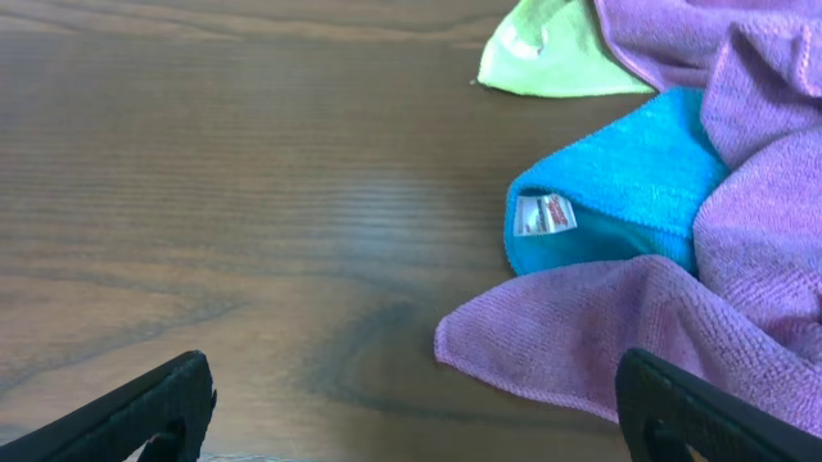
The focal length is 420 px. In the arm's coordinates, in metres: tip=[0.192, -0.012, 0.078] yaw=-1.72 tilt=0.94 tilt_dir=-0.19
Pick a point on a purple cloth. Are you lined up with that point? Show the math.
Purple cloth: pixel (541, 338)
Where the gripper would land if it went straight down: (395, 418)
Offset right in the picture ≈ 0.057 m
Offset up in the picture ≈ 0.028 m
Picture right, in the arm's axes = (cos(yaw), sin(yaw)) = (cos(-1.72), sin(-1.72)) = (-0.149, -0.989)
Picture up, in the arm's axes = (-sin(yaw), cos(yaw)) = (0.989, -0.149)
Move = offset right × picture right + offset up × picture up = 0.057 × (-0.149, -0.989) + 0.028 × (0.989, -0.149) = (0.019, -0.061) m
Target = tip + move = (0.192, -0.012) + (0.019, -0.061) = (0.211, -0.073) m
Distance to move = √(0.019² + (-0.061)²) = 0.064 m
Lined up (within 0.02 m)? 0.064 ≥ 0.02, so no
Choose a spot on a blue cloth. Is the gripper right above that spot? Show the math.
Blue cloth: pixel (637, 175)
Where the gripper would land if it went straight down: (395, 418)
Offset right in the picture ≈ 0.115 m
Offset up in the picture ≈ 0.107 m
Picture right, in the arm's axes = (cos(yaw), sin(yaw)) = (cos(-1.72), sin(-1.72)) = (-0.149, -0.989)
Picture up, in the arm's axes = (-sin(yaw), cos(yaw)) = (0.989, -0.149)
Move = offset right × picture right + offset up × picture up = 0.115 × (-0.149, -0.989) + 0.107 × (0.989, -0.149) = (0.089, -0.130) m
Target = tip + move = (0.192, -0.012) + (0.089, -0.130) = (0.281, -0.142) m
Distance to move = √(0.089² + (-0.130)²) = 0.158 m
Lined up (within 0.02 m)? 0.158 ≥ 0.02, so no
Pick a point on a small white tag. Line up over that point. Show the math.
Small white tag: pixel (543, 217)
Where the gripper would land if it went straight down: (395, 418)
Offset right in the picture ≈ 0.073 m
Offset up in the picture ≈ 0.094 m
Picture right, in the arm's axes = (cos(yaw), sin(yaw)) = (cos(-1.72), sin(-1.72)) = (-0.149, -0.989)
Picture up, in the arm's axes = (-sin(yaw), cos(yaw)) = (0.989, -0.149)
Move = offset right × picture right + offset up × picture up = 0.073 × (-0.149, -0.989) + 0.094 × (0.989, -0.149) = (0.082, -0.086) m
Target = tip + move = (0.192, -0.012) + (0.082, -0.086) = (0.274, -0.098) m
Distance to move = √(0.082² + (-0.086)²) = 0.119 m
Lined up to begin with (within 0.02 m)? 0.119 ≥ 0.02, so no
